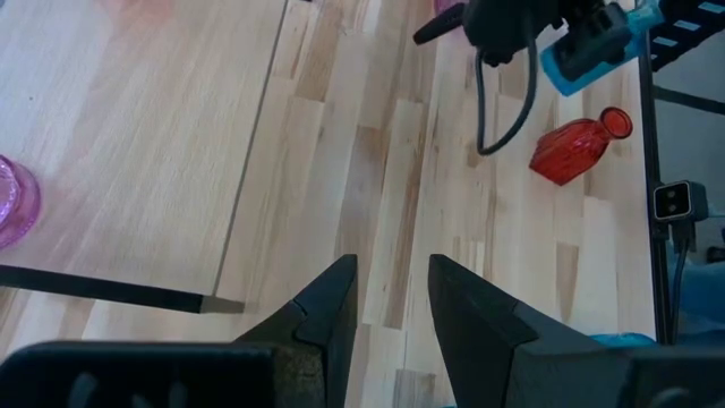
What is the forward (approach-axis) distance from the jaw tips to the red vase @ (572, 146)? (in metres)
~0.327m
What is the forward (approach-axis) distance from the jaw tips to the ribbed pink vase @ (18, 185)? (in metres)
~0.119m
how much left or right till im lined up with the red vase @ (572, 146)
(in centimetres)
23.0cm right
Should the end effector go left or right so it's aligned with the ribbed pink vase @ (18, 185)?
Left
